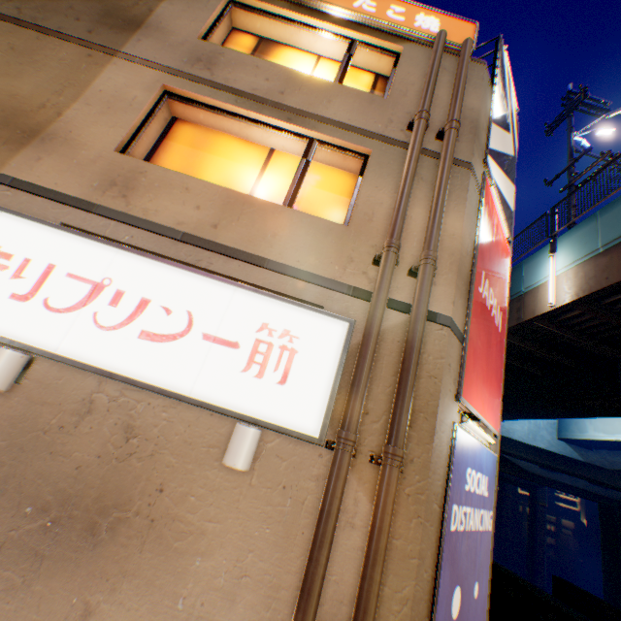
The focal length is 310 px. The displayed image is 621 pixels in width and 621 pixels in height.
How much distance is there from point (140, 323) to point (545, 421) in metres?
22.6

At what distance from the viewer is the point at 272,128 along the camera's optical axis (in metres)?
5.37

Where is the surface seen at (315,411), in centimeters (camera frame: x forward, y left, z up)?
(349, -6, -114)

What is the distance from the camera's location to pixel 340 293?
4293mm

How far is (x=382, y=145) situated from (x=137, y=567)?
21.5ft

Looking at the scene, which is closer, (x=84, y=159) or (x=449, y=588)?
(x=449, y=588)

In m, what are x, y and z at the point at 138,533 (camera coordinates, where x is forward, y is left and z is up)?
(3.13, 1.74, -2.24)

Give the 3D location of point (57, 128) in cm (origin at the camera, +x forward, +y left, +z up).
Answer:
(474, 386, 278)

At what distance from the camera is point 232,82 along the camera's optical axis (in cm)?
549

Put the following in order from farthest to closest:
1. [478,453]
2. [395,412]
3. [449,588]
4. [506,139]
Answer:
[506,139] → [478,453] → [449,588] → [395,412]

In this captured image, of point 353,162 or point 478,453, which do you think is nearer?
point 478,453

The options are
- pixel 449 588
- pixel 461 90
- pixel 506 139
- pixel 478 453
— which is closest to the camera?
pixel 449 588

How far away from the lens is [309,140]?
17.6 feet

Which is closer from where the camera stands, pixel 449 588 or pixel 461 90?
pixel 449 588

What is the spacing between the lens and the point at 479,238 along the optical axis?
5465mm

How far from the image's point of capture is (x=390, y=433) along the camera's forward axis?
3.41 meters

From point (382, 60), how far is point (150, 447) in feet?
27.2

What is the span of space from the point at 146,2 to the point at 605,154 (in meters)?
13.2

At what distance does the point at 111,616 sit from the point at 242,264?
3865mm

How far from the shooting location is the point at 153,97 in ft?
17.0

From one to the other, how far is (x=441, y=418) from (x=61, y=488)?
14.2 feet

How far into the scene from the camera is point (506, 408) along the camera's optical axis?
15641mm

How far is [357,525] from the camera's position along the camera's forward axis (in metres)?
3.36
